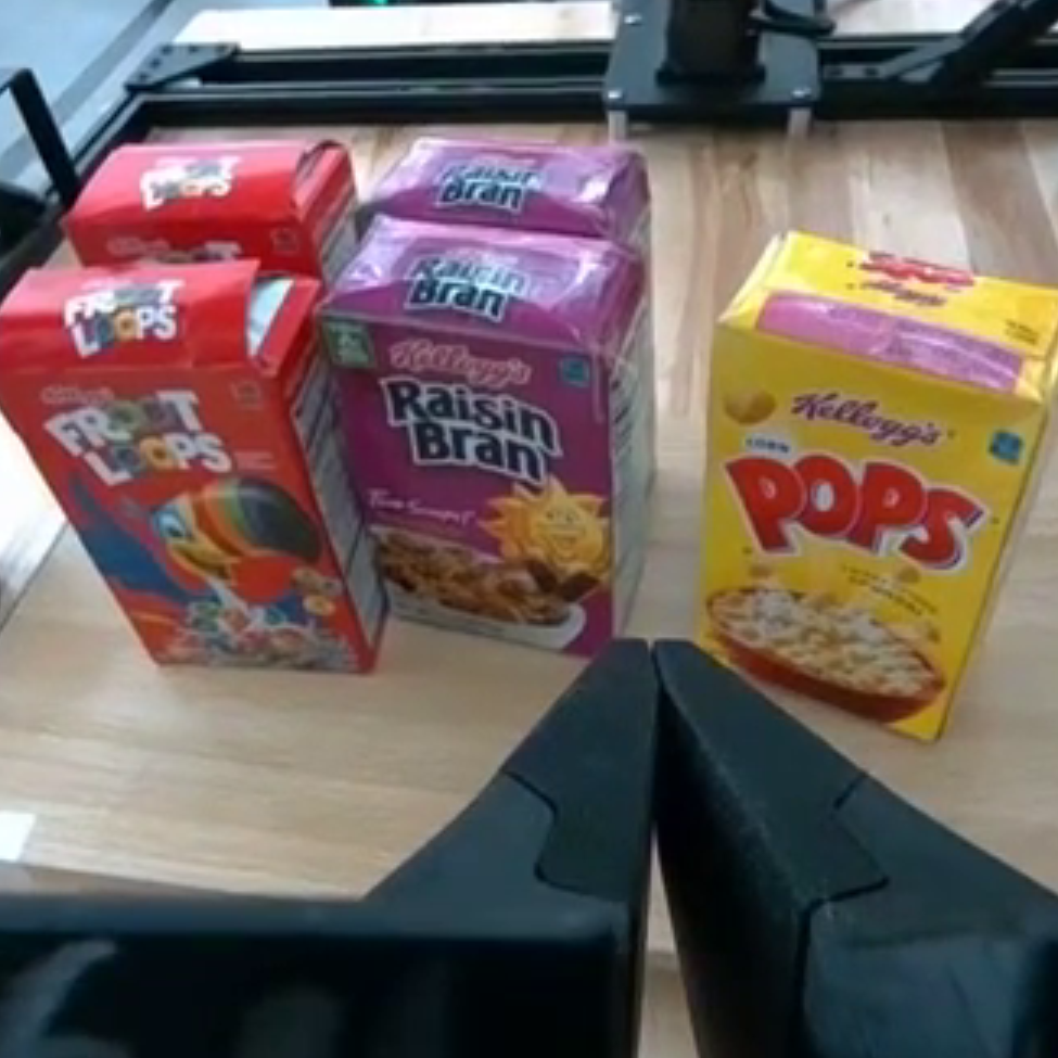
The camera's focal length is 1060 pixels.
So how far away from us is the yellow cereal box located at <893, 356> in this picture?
8.9 in.
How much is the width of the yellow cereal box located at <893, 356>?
2.9 in.
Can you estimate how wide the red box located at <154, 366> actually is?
3.1 in.
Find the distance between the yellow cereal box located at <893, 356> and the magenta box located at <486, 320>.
3.5 in.
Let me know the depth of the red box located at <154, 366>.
9.7 in.
